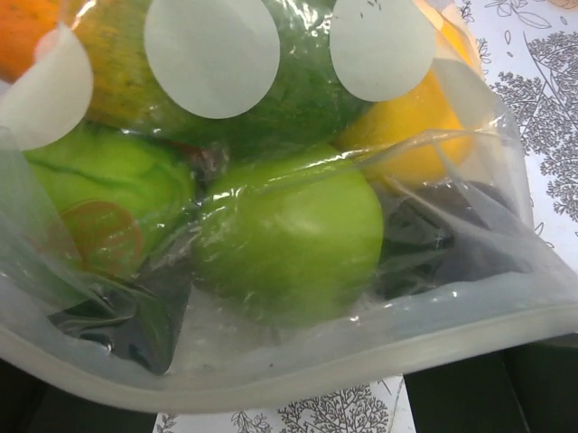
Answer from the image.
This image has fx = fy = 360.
| the spot at (528, 108) distance from lens | 8 inches |
| the spot at (472, 373) depth (from camera) | 3 inches |
| direct distance the spot at (528, 108)–the spot at (507, 27) | 2 inches |
| measured distance the spot at (479, 366) to the spot at (558, 124) | 8 inches |
| range to the spot at (479, 366) | 3 inches |
